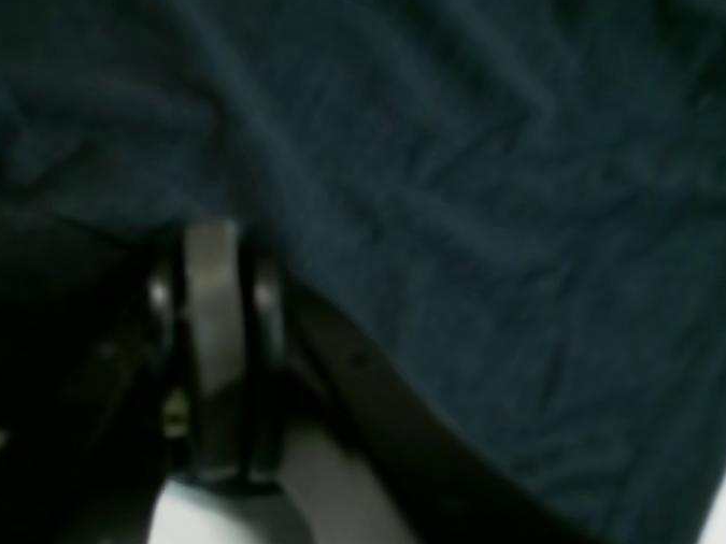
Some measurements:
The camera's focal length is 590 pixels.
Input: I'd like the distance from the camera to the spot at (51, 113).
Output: 13.0 cm
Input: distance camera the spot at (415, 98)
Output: 16.5 cm
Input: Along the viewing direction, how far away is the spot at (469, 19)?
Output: 17.0 cm
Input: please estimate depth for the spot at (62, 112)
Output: 13.1 cm
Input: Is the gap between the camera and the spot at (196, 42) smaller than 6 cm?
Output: no
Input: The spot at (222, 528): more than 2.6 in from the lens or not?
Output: yes
